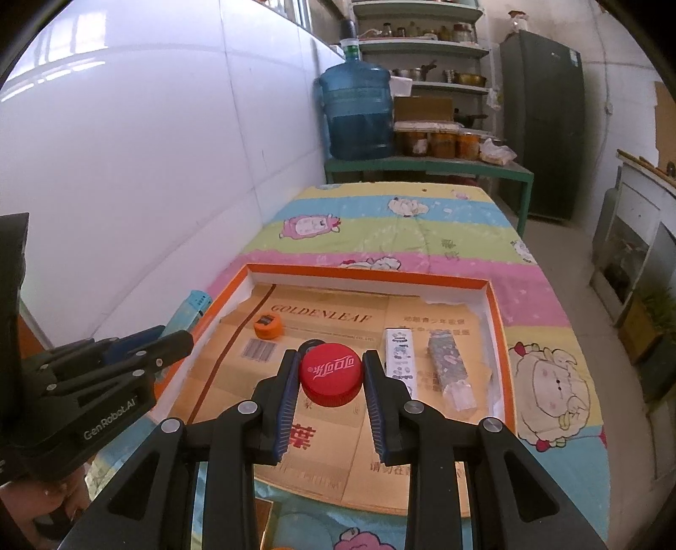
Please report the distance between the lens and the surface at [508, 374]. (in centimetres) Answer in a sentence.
It's 16.2 cm away.
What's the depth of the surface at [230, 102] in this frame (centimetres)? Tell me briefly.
About 36.1 cm.
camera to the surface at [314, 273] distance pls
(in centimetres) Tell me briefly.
About 31.0 cm from the camera.
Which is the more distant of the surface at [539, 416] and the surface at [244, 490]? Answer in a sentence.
The surface at [539, 416] is further.
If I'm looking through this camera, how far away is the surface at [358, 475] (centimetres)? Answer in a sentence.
It's roughly 15.1 cm from the lens.
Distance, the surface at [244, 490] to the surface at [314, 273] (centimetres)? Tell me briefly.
Somewhere around 27.5 cm.
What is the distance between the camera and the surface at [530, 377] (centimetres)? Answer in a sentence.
I'd estimate 18.3 cm.
